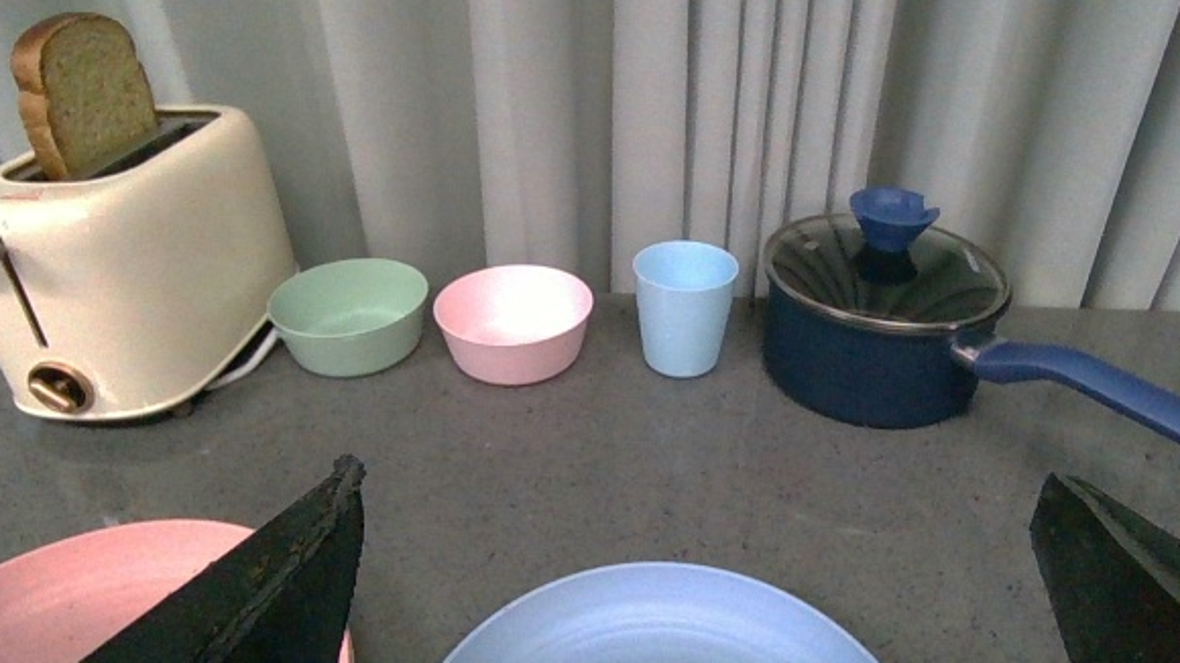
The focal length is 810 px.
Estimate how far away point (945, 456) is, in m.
0.524
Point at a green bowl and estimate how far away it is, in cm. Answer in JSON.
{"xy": [346, 316], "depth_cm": 65.3}
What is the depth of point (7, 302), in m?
0.476
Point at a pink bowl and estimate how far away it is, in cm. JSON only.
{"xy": [513, 320], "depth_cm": 64.3}
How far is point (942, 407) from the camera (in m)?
0.543
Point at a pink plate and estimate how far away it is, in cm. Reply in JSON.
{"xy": [62, 598], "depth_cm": 39.8}
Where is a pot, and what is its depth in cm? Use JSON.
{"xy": [890, 304], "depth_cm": 52.0}
